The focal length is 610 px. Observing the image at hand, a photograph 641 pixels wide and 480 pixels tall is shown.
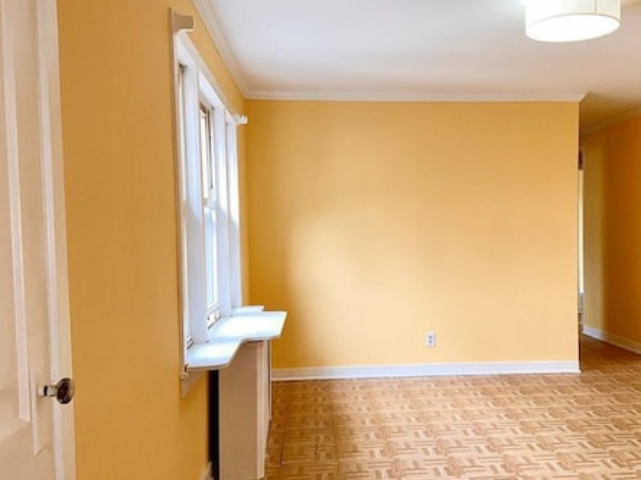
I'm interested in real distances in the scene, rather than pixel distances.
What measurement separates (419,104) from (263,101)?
135cm

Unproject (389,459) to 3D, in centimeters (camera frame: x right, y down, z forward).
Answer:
(39, 123, 338)

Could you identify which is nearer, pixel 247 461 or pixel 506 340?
pixel 247 461

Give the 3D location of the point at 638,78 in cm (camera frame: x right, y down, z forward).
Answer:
(254, -129, 470)

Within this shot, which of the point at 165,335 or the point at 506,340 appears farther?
the point at 506,340

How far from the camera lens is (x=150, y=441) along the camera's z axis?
2.07 meters

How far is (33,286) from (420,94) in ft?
14.9

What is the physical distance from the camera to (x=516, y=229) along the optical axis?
5.40 metres

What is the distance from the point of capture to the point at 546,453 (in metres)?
3.36

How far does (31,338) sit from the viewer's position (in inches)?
46.5

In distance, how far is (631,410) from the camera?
4109mm

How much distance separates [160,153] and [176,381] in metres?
0.89

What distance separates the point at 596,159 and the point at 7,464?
6.92 metres

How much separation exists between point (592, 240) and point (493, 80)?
3.10 metres

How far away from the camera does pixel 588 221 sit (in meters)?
7.04

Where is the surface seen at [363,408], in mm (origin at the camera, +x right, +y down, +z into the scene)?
(312, 1225, 4397)

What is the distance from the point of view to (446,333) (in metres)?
5.41

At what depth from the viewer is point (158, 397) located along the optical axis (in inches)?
85.5

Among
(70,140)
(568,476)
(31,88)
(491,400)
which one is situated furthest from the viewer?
(491,400)

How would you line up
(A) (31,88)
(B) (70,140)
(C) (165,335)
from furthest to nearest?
(C) (165,335), (B) (70,140), (A) (31,88)

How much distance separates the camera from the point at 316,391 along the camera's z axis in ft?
16.2

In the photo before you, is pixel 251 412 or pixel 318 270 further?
pixel 318 270

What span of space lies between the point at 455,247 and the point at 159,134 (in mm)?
3624
